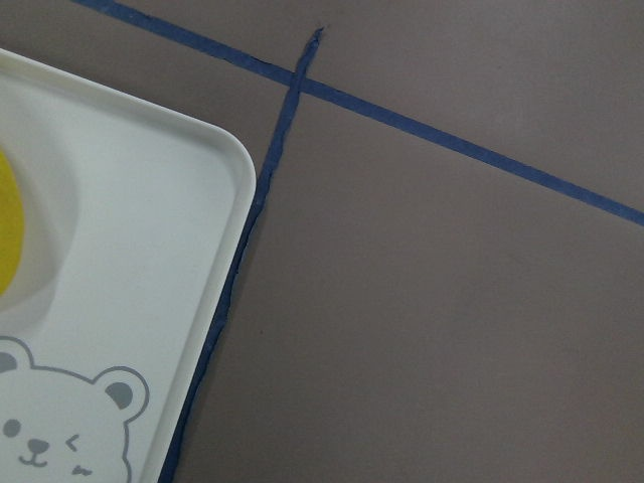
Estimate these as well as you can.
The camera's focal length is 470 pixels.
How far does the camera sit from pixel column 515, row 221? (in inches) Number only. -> 13.4
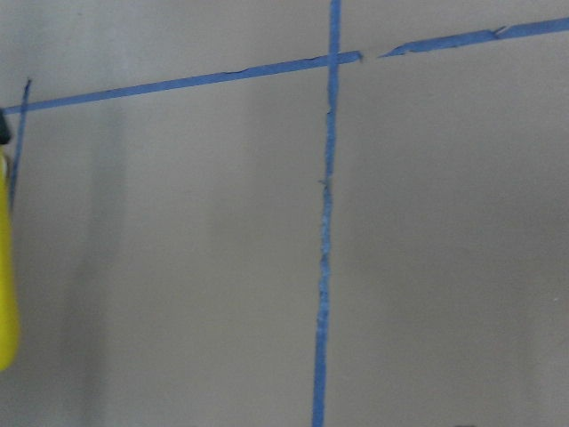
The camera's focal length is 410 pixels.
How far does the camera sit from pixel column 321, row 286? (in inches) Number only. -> 13.4
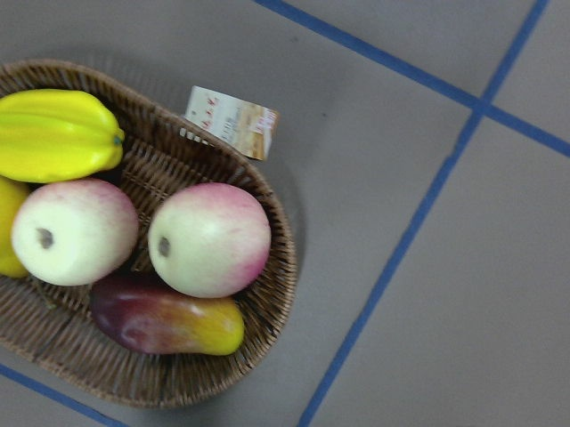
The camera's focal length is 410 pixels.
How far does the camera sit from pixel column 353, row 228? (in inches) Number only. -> 13.6
